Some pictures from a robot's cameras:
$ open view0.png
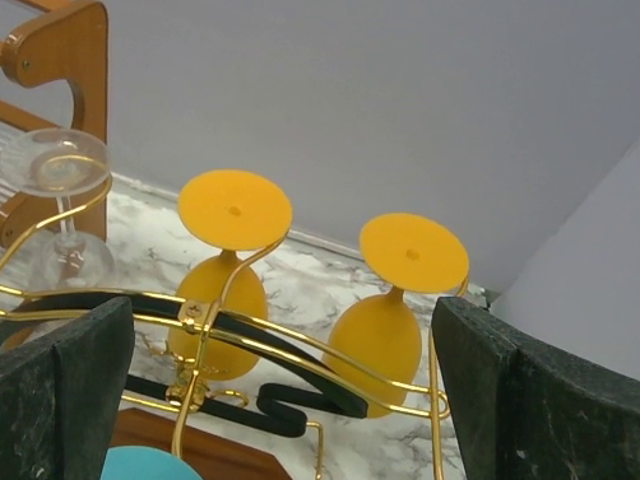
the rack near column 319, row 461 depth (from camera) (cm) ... 43.2
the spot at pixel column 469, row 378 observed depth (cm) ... 11.9
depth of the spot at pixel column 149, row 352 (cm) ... 53.1
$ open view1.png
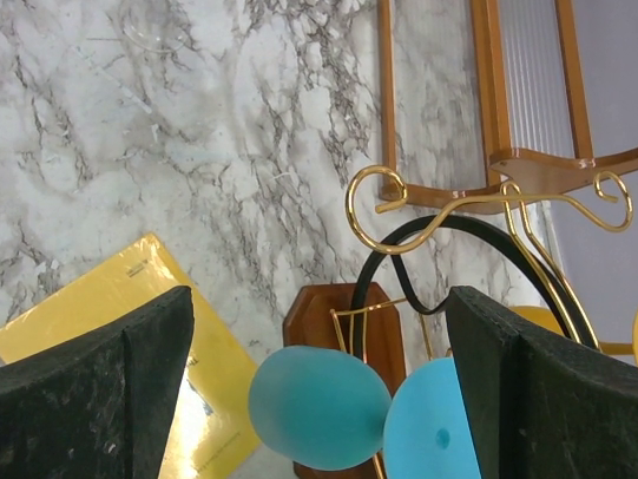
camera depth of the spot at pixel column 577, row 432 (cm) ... 7.0
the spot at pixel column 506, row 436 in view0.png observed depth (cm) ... 9.9
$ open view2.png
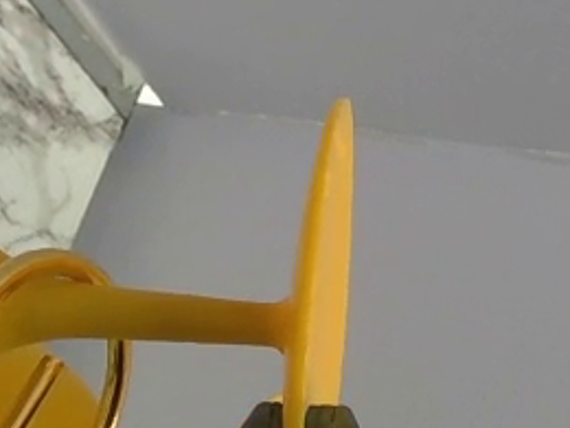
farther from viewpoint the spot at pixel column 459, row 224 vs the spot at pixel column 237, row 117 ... spot at pixel column 237, row 117
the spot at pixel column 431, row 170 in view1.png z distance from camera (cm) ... 60.2
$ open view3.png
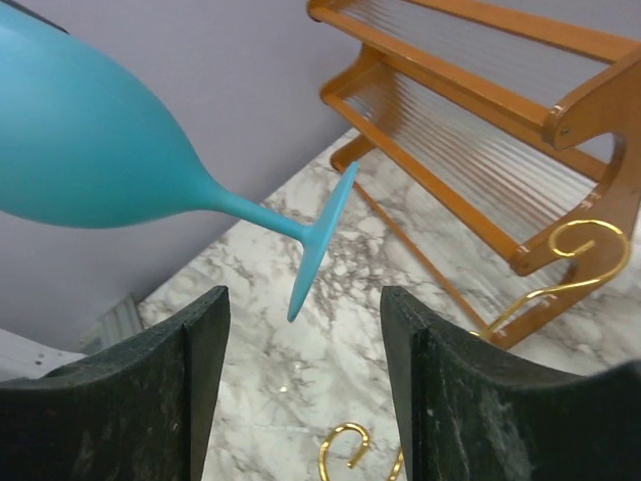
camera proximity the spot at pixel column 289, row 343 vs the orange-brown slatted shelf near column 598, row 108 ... orange-brown slatted shelf near column 598, row 108
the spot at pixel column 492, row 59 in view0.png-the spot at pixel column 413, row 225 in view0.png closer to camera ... spot at pixel column 413, row 225 in view0.png
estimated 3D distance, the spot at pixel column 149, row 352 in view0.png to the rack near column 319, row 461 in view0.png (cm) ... 21.9
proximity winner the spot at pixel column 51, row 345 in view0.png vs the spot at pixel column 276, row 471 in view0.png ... spot at pixel column 51, row 345 in view0.png
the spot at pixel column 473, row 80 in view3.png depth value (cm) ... 35.6
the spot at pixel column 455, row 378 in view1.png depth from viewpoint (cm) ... 22.1
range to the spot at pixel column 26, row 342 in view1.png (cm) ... 37.3
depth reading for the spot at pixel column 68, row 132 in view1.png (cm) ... 42.8
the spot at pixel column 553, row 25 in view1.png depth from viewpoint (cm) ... 52.7
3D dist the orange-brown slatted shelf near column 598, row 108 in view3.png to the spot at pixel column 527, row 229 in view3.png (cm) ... 31.4
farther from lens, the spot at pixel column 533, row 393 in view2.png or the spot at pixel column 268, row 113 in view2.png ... spot at pixel column 268, row 113 in view2.png
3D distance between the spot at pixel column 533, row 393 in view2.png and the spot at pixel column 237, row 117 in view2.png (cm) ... 29.7
